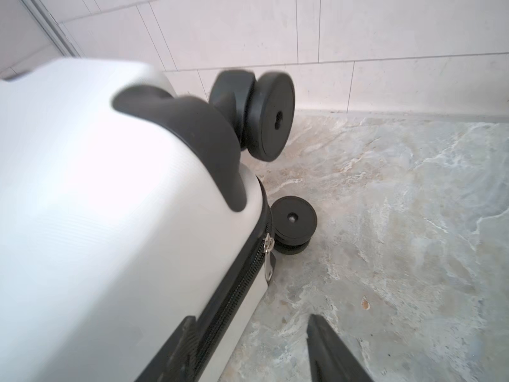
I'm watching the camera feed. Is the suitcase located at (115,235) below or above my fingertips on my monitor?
Above
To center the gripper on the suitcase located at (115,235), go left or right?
Left
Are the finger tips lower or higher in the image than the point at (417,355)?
Higher
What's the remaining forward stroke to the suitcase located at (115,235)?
1.0 centimetres
